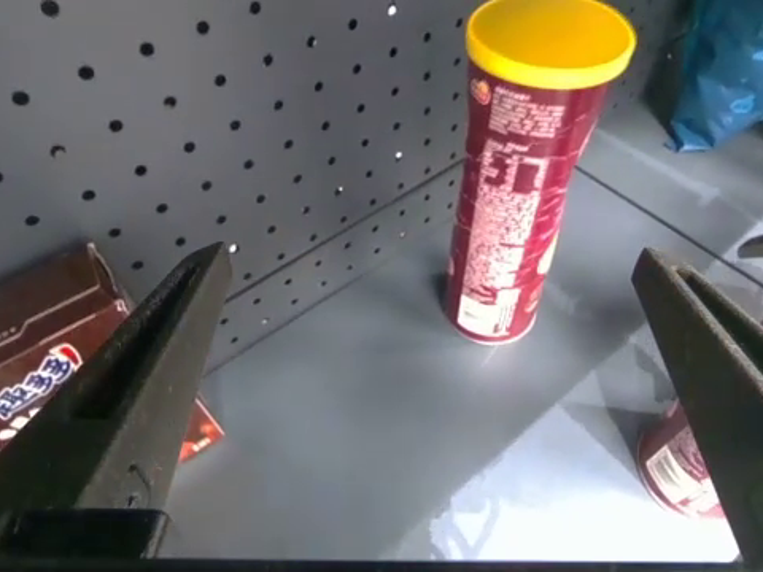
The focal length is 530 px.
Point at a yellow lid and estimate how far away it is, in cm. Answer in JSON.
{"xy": [552, 45], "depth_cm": 22.1}
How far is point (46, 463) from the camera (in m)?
0.07
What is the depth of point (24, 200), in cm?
23.0
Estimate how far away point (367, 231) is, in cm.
39.5
